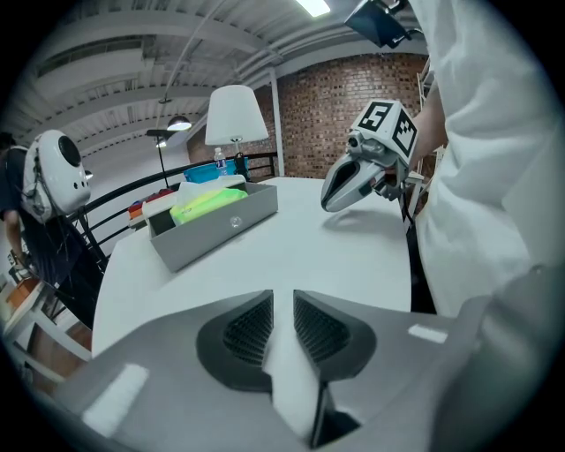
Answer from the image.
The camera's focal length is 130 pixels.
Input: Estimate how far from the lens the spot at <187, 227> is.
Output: Around 15 centimetres.
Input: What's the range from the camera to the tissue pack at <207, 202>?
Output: Around 19 centimetres.
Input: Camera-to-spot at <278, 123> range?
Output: Around 209 centimetres.
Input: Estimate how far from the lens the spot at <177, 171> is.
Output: Around 120 centimetres.
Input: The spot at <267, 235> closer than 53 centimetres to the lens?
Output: Yep.
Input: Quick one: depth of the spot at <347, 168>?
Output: Around 22 centimetres.
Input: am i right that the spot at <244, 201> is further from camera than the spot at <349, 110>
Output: Nope.
